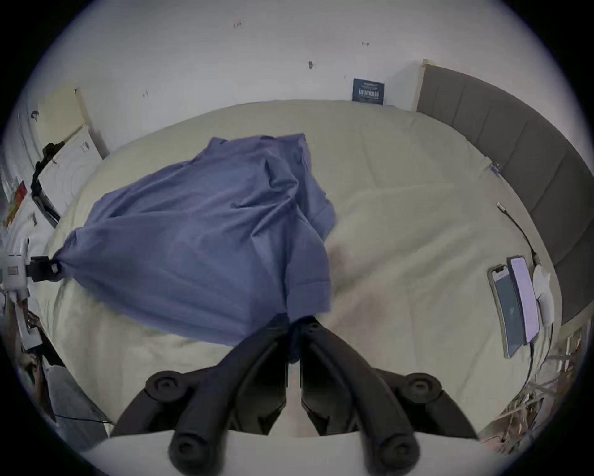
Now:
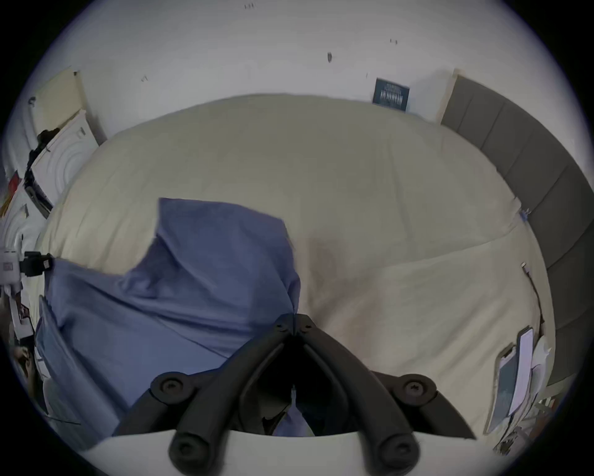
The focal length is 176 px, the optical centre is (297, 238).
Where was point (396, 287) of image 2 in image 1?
[371, 204]
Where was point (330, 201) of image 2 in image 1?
[316, 162]
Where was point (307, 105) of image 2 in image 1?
[294, 107]
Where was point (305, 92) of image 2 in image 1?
[291, 97]
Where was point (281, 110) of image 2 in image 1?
[273, 113]
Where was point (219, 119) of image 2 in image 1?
[221, 123]
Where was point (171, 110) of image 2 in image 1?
[171, 123]
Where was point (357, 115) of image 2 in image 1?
[337, 110]
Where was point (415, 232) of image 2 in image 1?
[383, 175]
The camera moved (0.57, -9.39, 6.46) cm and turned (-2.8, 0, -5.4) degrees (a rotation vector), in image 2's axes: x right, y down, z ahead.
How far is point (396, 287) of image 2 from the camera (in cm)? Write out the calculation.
Same point in image 1: (371, 204)
Lens distortion: too large to triangulate
Estimated depth ≈ 15.2 cm
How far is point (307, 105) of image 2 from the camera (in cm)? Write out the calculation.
Same point in image 1: (294, 107)
Lens distortion: too large to triangulate
Estimated depth ≈ 46.7 cm
